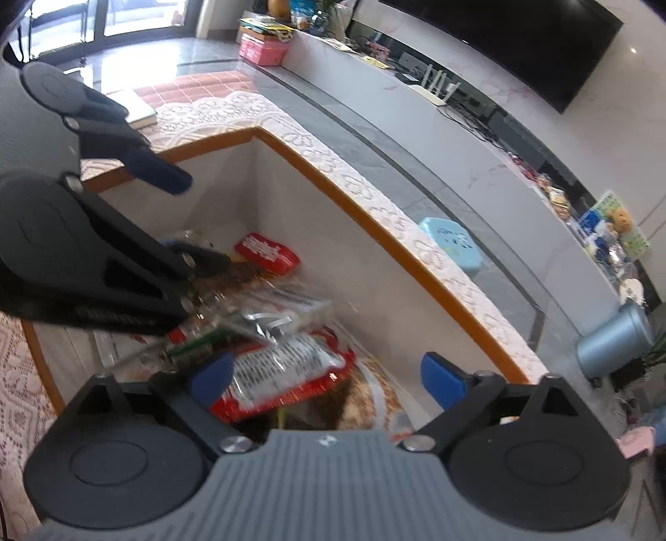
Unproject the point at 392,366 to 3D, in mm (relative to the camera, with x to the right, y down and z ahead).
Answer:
(56, 75, 261)

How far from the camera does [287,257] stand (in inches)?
10.90

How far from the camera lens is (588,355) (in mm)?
1063

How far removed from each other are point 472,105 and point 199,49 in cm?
186.6

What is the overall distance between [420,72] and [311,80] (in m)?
0.681

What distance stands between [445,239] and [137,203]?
869 mm

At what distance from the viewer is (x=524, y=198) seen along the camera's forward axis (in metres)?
1.209

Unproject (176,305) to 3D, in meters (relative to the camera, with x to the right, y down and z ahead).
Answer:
(-0.055, 0.009, 0.103)

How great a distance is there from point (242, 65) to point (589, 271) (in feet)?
7.469

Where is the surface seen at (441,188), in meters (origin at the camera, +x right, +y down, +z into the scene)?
(0.560, -0.453, 1.423)

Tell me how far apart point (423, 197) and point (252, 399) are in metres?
1.307

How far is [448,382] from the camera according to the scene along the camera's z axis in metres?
0.103

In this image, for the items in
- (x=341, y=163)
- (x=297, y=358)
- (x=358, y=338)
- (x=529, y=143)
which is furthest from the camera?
(x=529, y=143)

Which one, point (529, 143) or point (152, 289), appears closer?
point (152, 289)

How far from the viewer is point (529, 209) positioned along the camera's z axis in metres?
1.216

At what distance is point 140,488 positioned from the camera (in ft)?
0.131

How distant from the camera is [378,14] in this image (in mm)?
1371

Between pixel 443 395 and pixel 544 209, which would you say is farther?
pixel 544 209

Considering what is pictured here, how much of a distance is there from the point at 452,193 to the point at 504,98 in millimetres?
619

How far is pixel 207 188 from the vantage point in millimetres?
245

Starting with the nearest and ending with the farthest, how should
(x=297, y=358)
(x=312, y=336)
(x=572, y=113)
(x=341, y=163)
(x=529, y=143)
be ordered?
(x=297, y=358) < (x=312, y=336) < (x=341, y=163) < (x=572, y=113) < (x=529, y=143)

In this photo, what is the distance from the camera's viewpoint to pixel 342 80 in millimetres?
1538

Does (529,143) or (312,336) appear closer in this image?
(312,336)
